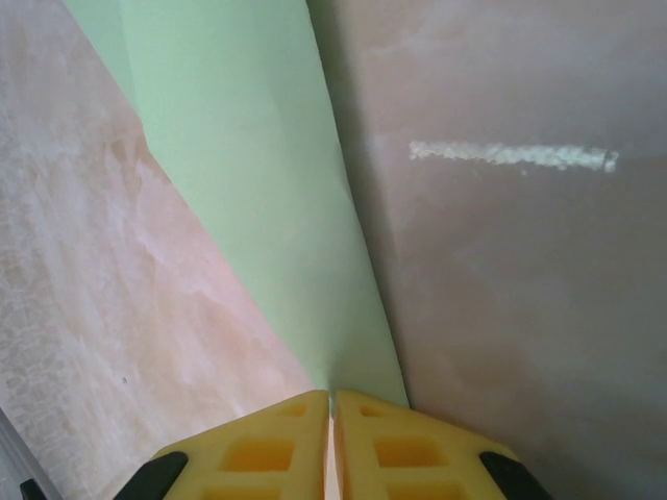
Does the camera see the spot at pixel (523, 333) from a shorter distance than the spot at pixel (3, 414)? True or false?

true

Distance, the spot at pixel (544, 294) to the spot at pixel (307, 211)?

about 43 mm

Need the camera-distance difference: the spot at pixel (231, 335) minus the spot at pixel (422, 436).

about 47 mm

